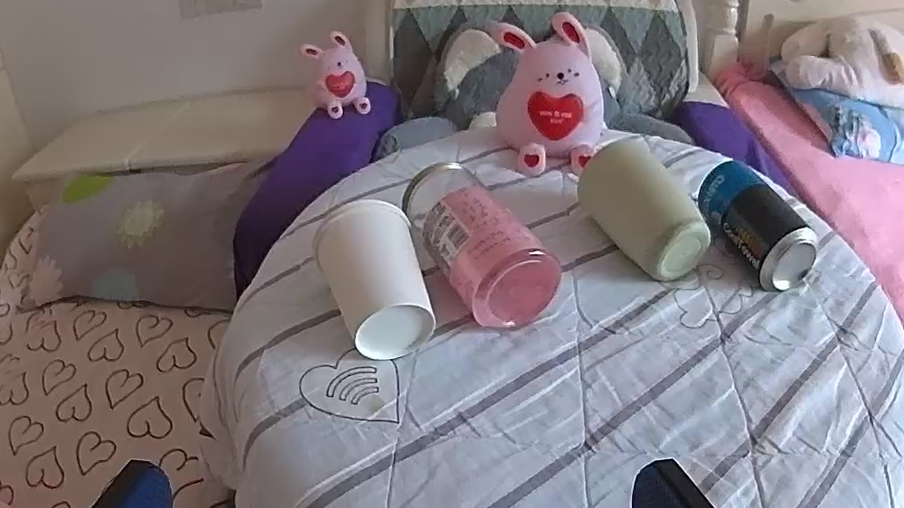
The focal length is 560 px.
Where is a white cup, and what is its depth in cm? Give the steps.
Location: (367, 262)
Endpoints: (346, 204), (411, 350)
Size in pixels = √((411 − 346)² + (350 − 204)²) = 160 px
Real size ≈ 11.0 cm
Distance = focal length × real size / size in pixels = 560 × 11.0 / 160 = 38.5 cm
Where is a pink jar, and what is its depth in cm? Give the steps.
Location: (488, 254)
Endpoints: (445, 274), (513, 214)
Size in pixels = √((513 − 445)² + (274 − 214)²) = 91 px
Real size ≈ 6.2 cm
Distance = focal length × real size / size in pixels = 560 × 6.2 / 91 = 38.2 cm
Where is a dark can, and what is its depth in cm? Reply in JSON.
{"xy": [739, 201], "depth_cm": 39.8}
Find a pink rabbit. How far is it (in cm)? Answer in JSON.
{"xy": [548, 111], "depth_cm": 52.3}
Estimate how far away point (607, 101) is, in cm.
100.5
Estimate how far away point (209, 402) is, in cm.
47.6
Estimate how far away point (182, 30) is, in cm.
141.6
